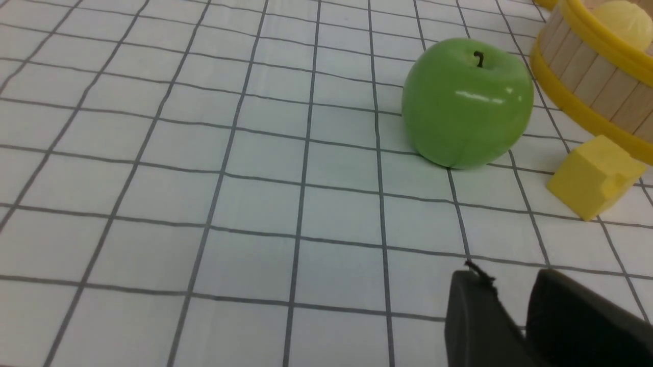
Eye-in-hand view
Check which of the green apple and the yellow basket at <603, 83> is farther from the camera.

The yellow basket

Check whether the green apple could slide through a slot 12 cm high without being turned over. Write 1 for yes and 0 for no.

1

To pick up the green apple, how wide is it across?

7.7 cm

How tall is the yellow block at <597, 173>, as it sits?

3.6 cm

